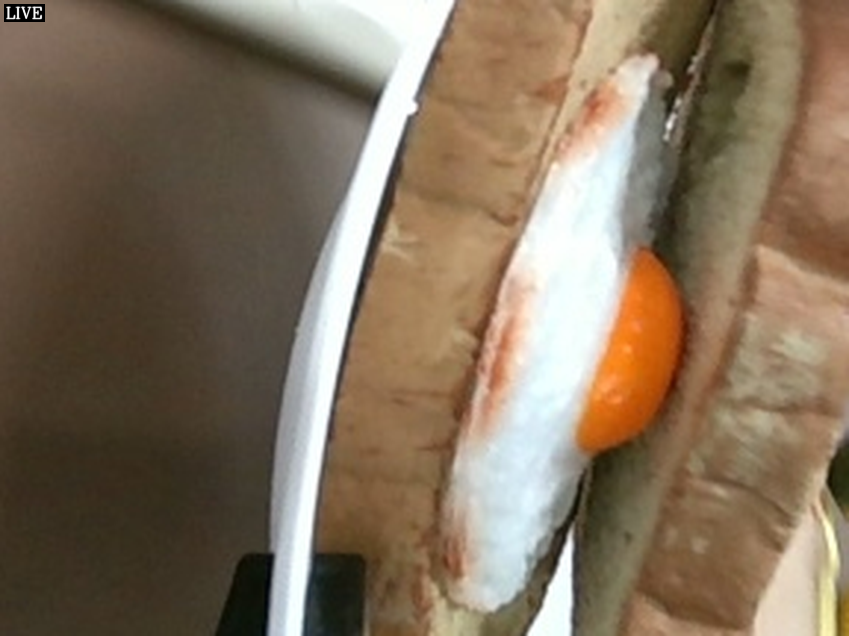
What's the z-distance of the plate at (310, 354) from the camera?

0.15 m

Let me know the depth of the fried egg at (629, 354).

0.17 m

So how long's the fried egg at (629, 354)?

0.09 m

